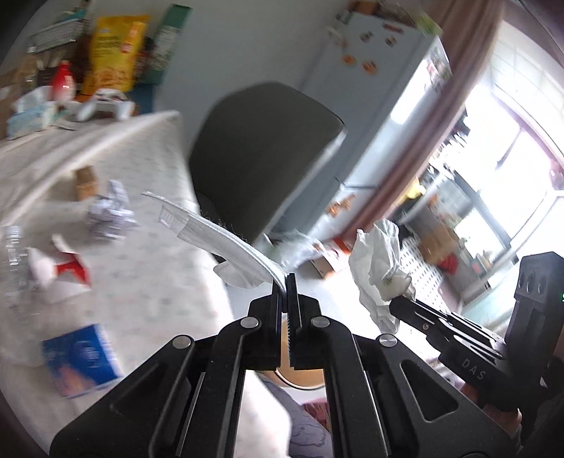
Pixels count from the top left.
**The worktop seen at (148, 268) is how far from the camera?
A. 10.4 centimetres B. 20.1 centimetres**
B.

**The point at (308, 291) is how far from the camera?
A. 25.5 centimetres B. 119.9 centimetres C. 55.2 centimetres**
B.

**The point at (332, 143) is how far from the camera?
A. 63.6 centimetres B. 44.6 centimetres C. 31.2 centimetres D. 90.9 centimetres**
B.

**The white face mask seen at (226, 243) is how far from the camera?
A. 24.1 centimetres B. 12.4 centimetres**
B.

